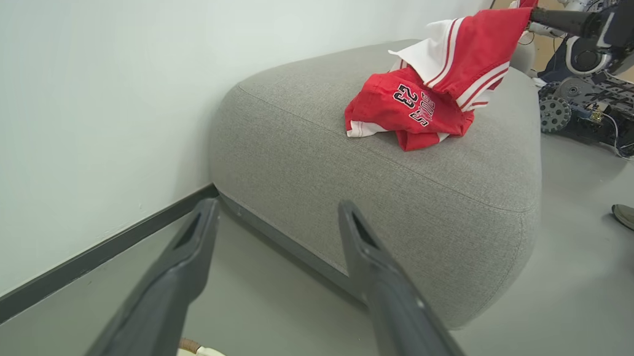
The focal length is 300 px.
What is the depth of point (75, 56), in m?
0.349
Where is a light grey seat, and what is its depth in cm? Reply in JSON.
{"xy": [444, 197], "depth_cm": 37.3}
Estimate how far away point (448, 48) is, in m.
0.383
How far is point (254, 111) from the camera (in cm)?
48.4
